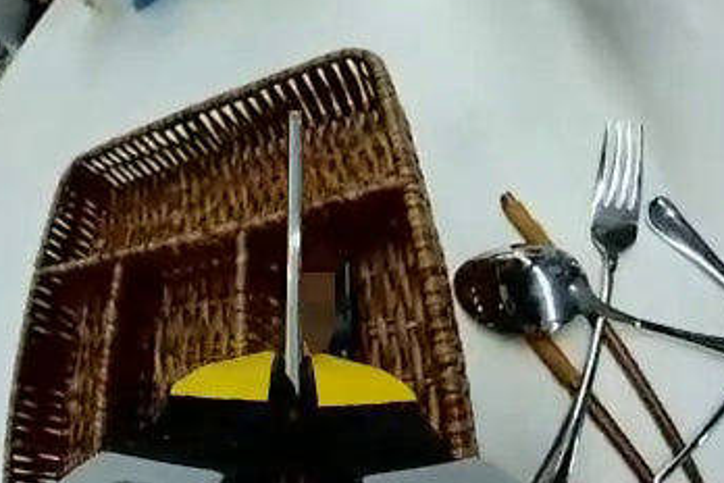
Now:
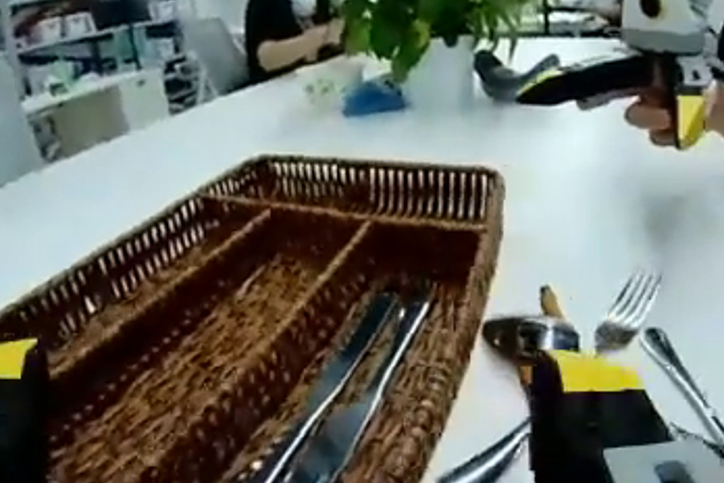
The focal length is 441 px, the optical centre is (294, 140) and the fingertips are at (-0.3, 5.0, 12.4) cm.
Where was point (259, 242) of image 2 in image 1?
[136, 306]
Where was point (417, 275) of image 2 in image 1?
[338, 251]
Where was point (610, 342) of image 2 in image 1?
[613, 249]
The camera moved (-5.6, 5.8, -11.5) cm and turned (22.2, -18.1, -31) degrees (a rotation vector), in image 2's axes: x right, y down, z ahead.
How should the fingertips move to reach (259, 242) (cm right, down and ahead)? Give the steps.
Same point in image 1: (136, 306)
Lens distortion: large, but it has little effect on this depth
Corrected for the turn = (136, 306) rotated by (-22.2, 18.1, 31) degrees = (145, 417)
Shift in y = 417 − 242 = 175 px
Pixels from centre = 417 − 140 = 277 px
Depth = (focal length × move down − pixels from centre × move ahead) ÷ shift = (441 × 5.8 − 277 × (-11.5)) ÷ 175 = (2557.8 − (-3185.5)) ÷ 175 = 5743.3 ÷ 175 = 32.8 cm
Right of the camera = (x − centre x) × depth ÷ focal length = (259 − 294) × 32.8 ÷ 441 = -2.6 cm
Down from the camera = (y − centre y) × depth ÷ focal length = (242 − 140) × 32.8 ÷ 441 = 7.6 cm
From the fingertips = (right, down, depth) − fingertips = (-2.6, 7.6, 32.8) − (-0.3, 5.0, 12.4) = (-2.3, 2.6, 20.4) cm
Would the fingertips close on that exact spot? no
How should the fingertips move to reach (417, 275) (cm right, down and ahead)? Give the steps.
Same point in image 1: (338, 251)
Lens distortion: small
Corrected for the turn = (338, 251) rotated by (-22.2, 18.1, 31) degrees = (368, 526)
Shift in y = 526 − 275 = 251 px
Pixels from centre = 526 − 140 = 386 px
Depth = (focal length × move down − pixels from centre × move ahead) ÷ shift = (441 × 5.8 − 386 × (-11.5)) ÷ 251 = (2557.8 − (-4439)) ÷ 251 = 6996.8 ÷ 251 = 27.9 cm
Right of the camera ≈ 8.2 cm
Down from the camera ≈ 9.1 cm
From the fingertips = (right, down, depth) − fingertips = (8.2, 9.1, 27.9) − (-0.3, 5.0, 12.4) = (8.5, 4.1, 15.5) cm
Would the fingertips close on that exact spot? no
